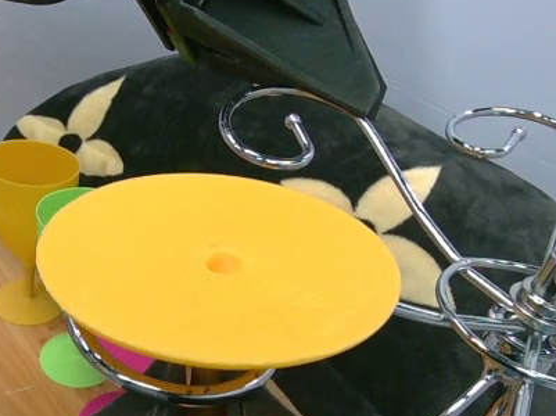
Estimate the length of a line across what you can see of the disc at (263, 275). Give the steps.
Actual span ≈ 7.2 cm
Opposite edges: (38, 255), (399, 288)
Span in the image = √((399 − 38)² + (288 − 255)²) = 363 px
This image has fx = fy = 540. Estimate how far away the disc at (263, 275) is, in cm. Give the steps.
Depth = focal length × actual span ÷ span in the image = 540 × 7.2 ÷ 363 = 10.7 cm
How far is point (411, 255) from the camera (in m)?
0.389
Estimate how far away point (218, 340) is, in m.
0.091
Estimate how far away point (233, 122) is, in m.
0.504
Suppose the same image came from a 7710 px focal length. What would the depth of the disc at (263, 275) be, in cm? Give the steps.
Depth = focal length × actual span ÷ span in the image = 7710 × 7.2 ÷ 363 = 152.9 cm
